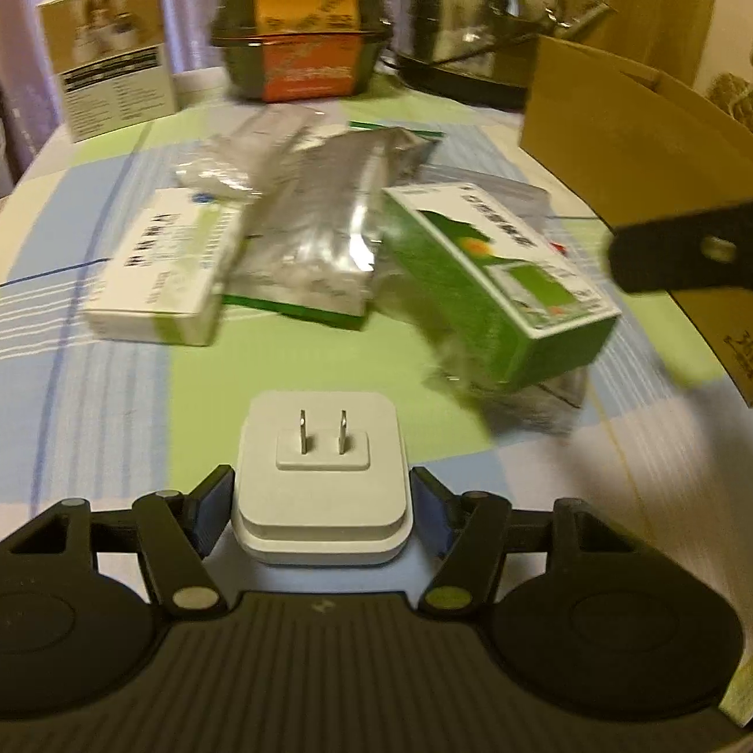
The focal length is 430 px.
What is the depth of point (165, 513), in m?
0.090
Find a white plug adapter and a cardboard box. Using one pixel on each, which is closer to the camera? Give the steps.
White plug adapter: pixel (323, 469), depth ~ 13.6 cm
Cardboard box: pixel (107, 53), depth ~ 31.5 cm
Compare the depths: 13.6 < 31.5
Answer: white plug adapter
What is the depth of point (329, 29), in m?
0.332
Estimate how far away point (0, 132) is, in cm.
94.0
